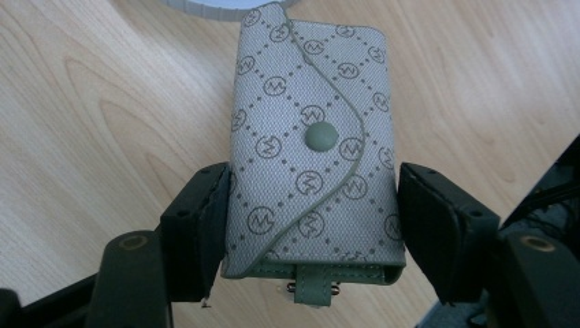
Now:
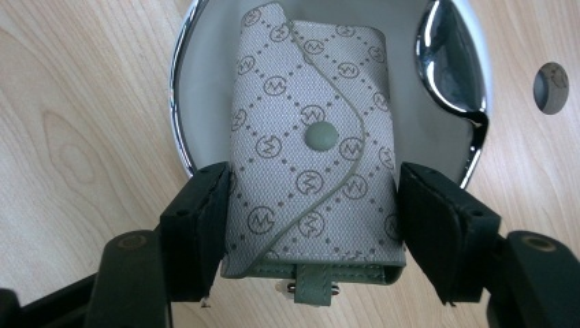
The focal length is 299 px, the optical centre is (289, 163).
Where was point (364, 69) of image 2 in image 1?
moved
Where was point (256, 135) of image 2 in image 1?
moved
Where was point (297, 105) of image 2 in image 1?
moved
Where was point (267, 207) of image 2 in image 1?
moved
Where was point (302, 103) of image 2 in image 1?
moved
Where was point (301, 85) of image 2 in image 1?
moved
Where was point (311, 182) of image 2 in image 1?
moved
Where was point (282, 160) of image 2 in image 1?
moved
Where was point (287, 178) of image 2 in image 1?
moved
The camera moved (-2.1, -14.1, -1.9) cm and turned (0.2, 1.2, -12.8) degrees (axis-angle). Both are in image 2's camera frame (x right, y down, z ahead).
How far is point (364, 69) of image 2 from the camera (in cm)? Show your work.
Same point in image 1: it moved, so can't triangulate
Depth ≈ 9.7 cm
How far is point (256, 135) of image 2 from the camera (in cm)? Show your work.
Same point in image 1: it moved, so can't triangulate
Depth ≈ 9.0 cm
